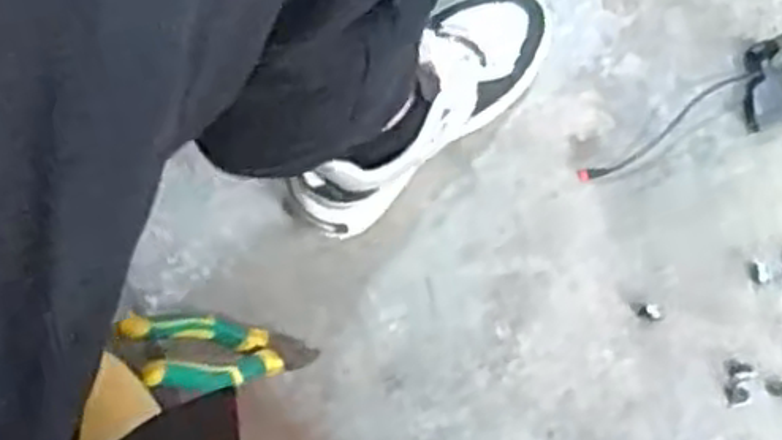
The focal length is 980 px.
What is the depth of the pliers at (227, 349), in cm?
71.9
